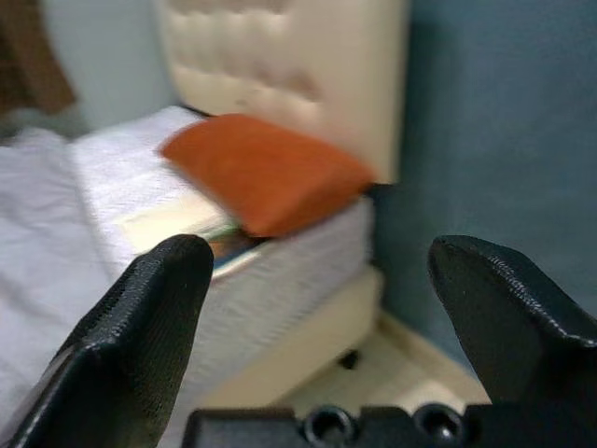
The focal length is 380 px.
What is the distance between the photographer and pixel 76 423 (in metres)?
0.054

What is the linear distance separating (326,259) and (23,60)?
92.7 centimetres

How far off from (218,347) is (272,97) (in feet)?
1.783

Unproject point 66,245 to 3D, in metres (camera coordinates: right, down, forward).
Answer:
(-0.410, 0.043, 0.666)

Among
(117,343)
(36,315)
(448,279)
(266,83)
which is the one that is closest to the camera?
(117,343)

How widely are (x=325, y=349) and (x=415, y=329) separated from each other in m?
0.233

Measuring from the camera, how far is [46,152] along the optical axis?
3.317 feet

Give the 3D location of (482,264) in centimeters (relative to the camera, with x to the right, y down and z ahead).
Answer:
(3.8, 0.9, 7.9)

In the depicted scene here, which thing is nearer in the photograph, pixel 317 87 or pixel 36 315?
pixel 36 315

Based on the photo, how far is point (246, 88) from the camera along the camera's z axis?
914 mm

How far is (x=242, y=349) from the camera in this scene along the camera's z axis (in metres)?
0.637

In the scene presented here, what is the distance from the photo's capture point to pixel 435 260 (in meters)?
0.104

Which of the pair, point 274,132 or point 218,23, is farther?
point 218,23

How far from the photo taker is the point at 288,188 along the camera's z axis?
1.928 feet

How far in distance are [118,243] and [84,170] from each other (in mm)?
401

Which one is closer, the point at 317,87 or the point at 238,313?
the point at 238,313

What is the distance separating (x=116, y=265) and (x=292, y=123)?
17.93 inches

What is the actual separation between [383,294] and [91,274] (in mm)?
646

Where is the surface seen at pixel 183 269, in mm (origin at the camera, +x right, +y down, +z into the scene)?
(-25, 10, 83)

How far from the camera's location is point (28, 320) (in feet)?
1.724

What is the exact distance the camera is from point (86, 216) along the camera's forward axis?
0.750 metres

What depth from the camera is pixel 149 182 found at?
0.858m

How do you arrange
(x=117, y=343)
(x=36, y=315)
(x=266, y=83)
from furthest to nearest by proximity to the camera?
(x=266, y=83), (x=36, y=315), (x=117, y=343)
